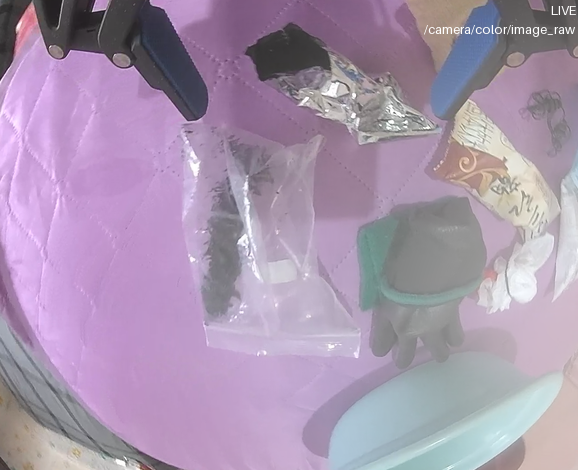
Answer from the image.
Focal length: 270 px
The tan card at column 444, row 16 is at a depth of 3 in.
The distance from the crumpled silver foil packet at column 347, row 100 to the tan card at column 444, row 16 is 3 in.
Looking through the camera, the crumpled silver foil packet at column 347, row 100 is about 4 in away.
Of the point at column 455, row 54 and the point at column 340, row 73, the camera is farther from the point at column 340, row 73.
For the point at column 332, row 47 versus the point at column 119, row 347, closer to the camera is the point at column 332, row 47.
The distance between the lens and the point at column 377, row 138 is 5 in.
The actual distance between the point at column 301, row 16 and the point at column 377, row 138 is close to 3 in.
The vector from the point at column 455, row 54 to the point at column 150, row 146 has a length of 6 in.
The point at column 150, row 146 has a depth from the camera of 5 in.
